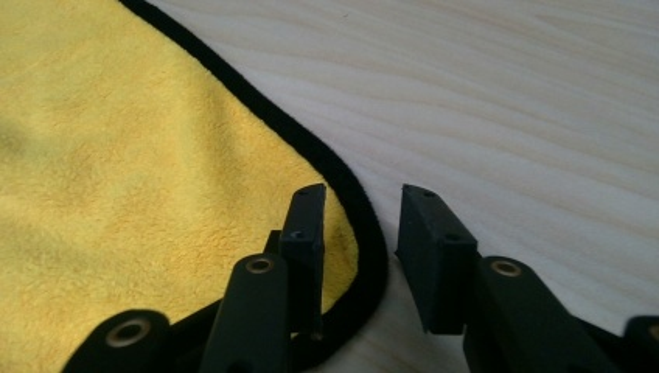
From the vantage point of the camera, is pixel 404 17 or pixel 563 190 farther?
pixel 404 17

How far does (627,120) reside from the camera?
12.6 centimetres

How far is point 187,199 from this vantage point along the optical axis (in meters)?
0.133

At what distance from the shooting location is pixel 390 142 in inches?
5.25

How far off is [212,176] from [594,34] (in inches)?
6.79

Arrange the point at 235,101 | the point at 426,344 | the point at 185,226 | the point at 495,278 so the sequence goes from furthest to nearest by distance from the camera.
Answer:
the point at 235,101, the point at 185,226, the point at 426,344, the point at 495,278

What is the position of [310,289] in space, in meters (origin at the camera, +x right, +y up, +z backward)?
(-0.004, -0.023, -0.074)

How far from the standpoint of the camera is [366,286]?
11.2 cm

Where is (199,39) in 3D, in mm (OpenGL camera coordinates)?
(-65, 73, -168)

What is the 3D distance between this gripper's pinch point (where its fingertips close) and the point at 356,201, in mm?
13

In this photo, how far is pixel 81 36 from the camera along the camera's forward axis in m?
0.178

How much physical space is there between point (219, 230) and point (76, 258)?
0.183ft

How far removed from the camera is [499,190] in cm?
12.1

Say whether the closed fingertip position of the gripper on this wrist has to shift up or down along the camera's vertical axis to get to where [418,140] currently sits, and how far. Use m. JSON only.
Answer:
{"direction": "up", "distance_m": 0.024}

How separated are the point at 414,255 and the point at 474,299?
1.8cm

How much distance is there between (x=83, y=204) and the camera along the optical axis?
0.448 feet

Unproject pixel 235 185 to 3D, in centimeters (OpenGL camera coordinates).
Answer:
(-3.7, 0.0, -13.3)

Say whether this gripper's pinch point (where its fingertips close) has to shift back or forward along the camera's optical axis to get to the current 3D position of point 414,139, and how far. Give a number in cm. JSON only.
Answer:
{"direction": "forward", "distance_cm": 2.0}

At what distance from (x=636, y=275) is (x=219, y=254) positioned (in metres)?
0.137

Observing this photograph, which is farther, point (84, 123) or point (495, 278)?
point (84, 123)

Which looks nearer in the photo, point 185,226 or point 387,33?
point 185,226

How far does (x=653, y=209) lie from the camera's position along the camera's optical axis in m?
0.112

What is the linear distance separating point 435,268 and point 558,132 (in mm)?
93

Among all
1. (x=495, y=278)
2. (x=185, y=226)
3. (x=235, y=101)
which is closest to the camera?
(x=495, y=278)

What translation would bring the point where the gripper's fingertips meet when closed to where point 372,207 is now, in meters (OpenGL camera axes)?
(0.007, -0.001, -0.011)

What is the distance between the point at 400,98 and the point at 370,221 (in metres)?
0.055

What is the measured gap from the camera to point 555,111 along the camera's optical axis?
0.430ft
